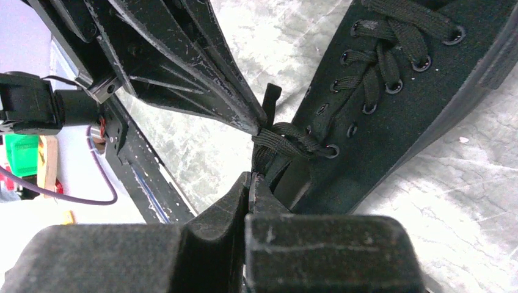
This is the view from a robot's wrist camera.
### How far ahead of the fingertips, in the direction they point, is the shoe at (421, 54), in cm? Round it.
3

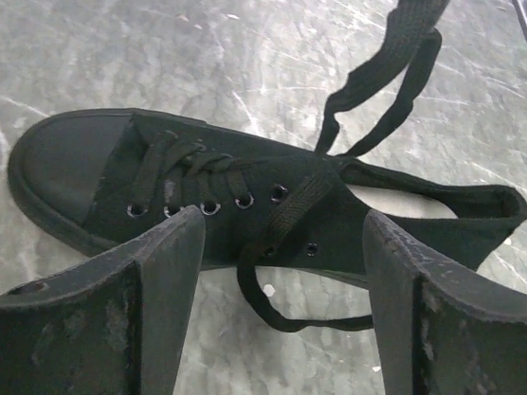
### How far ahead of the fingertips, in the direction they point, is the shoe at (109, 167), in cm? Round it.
4

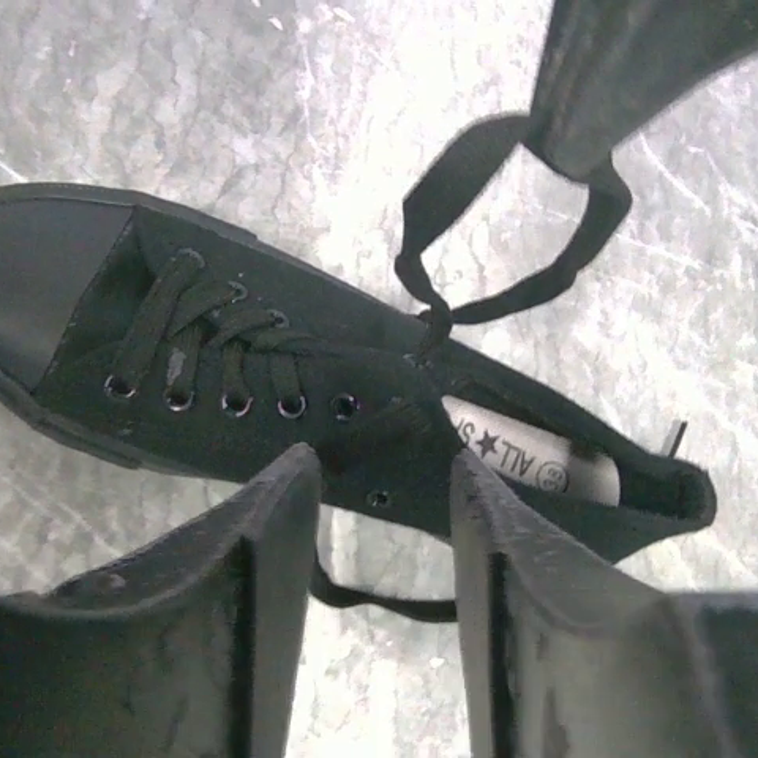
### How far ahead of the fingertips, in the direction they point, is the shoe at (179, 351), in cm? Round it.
5

